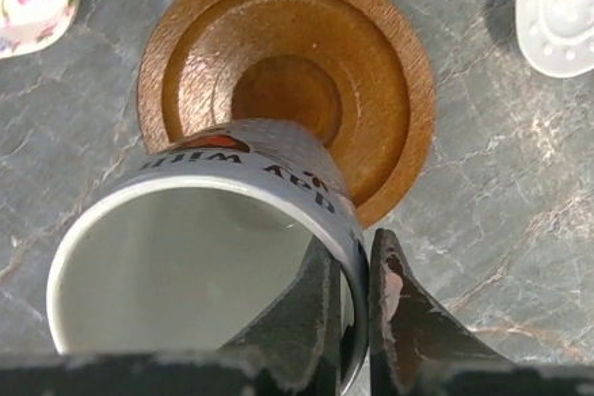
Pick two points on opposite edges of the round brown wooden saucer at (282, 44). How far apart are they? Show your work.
Actual span ≈ 10.4 cm
Opposite edges: (155, 30), (433, 124)
Span in the image = √((433 − 155)² + (124 − 30)²) = 293 px
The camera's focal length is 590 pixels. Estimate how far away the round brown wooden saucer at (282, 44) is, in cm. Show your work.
Depth = focal length × actual span ÷ span in the image = 590 × 10.4 ÷ 293 = 20.9 cm
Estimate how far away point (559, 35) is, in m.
0.20
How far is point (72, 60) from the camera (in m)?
0.22
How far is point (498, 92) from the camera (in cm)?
22.4
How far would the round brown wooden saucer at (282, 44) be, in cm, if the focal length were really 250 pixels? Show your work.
Depth = focal length × actual span ÷ span in the image = 250 × 10.4 ÷ 293 = 8.9 cm
